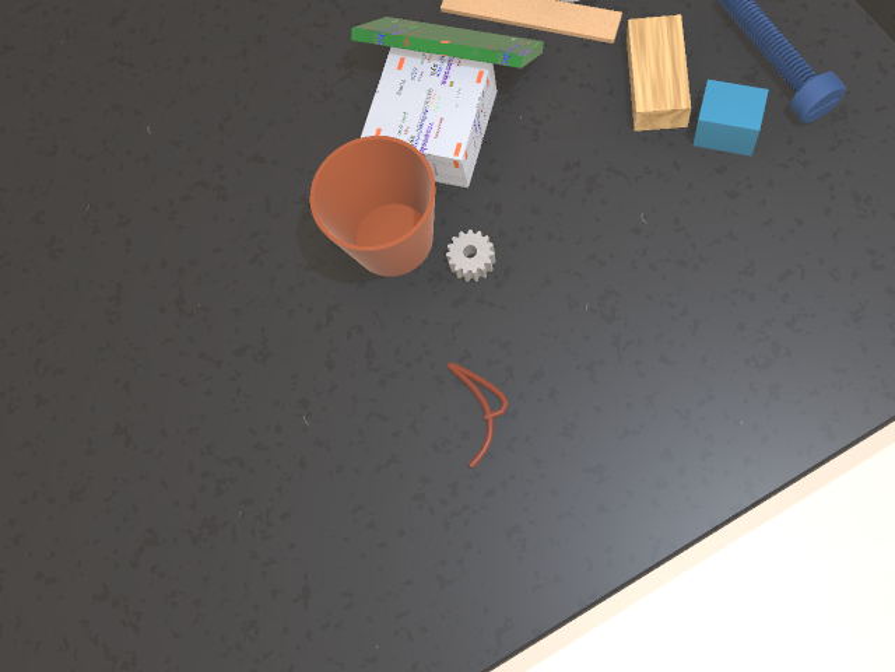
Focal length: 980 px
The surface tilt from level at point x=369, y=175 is 80 degrees.
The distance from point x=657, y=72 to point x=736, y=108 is 7 cm.
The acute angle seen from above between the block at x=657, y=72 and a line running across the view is 89 degrees.
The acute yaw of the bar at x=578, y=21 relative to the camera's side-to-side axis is 18 degrees.
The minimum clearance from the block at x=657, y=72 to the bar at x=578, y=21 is 1 cm.
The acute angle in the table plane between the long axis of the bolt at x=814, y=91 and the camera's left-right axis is 61 degrees.
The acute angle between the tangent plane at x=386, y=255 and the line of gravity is 9 degrees.
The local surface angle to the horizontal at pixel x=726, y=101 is 0 degrees.
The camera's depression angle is 70 degrees.
